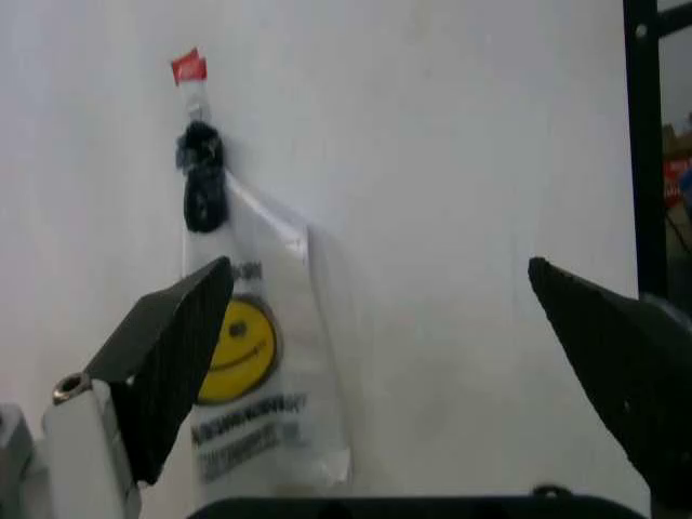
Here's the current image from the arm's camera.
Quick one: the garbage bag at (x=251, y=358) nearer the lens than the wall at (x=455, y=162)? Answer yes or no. No
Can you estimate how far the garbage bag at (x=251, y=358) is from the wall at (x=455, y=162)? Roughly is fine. 35 centimeters
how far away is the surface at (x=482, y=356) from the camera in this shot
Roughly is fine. 45 centimeters
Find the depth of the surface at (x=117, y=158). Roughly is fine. 58 centimeters
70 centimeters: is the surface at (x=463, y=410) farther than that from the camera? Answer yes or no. No
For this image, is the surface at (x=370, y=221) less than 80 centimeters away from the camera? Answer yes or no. Yes
